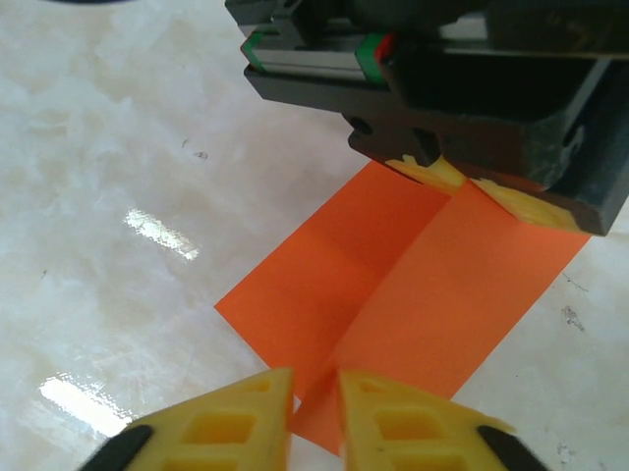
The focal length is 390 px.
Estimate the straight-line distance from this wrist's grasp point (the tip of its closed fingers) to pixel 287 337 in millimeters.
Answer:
66

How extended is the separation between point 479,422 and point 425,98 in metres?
0.056

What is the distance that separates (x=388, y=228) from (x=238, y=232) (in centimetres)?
6.6

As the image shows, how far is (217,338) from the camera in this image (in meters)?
0.158

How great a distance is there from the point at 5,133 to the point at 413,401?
0.200 m

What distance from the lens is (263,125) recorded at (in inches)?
7.09

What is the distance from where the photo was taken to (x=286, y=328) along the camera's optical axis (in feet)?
0.522

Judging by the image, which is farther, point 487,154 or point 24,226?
point 24,226

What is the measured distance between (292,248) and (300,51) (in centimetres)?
10.0

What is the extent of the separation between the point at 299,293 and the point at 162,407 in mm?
70

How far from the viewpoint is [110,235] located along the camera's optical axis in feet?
0.538

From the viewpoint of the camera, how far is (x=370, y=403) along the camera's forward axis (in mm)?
71

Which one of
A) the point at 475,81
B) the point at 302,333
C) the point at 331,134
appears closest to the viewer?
the point at 475,81

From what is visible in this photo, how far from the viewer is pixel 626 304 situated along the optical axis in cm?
17.4

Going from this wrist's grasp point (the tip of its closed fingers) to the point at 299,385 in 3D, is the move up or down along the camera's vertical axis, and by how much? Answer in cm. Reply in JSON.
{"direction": "down", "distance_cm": 2.3}

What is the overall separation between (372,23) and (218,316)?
128 mm

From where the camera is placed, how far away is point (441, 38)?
5.7 centimetres

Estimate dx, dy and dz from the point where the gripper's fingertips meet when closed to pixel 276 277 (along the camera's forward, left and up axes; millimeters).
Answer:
(71, 17, 19)

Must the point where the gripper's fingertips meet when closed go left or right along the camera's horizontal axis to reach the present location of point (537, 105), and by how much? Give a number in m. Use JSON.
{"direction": "right", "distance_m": 0.031}

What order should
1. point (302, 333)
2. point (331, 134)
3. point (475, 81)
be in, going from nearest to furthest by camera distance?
point (475, 81) < point (302, 333) < point (331, 134)

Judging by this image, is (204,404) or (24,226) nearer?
(204,404)

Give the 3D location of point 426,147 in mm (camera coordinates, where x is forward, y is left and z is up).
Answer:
(77, -22, 18)

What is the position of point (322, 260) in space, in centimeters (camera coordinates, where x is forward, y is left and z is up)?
(16.7, -0.3, -0.9)

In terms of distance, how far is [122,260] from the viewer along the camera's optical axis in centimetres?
16.2

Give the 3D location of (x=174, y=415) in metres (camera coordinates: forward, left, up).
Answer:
(0.067, 0.025, -0.031)

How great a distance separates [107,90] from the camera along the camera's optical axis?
7.02 inches
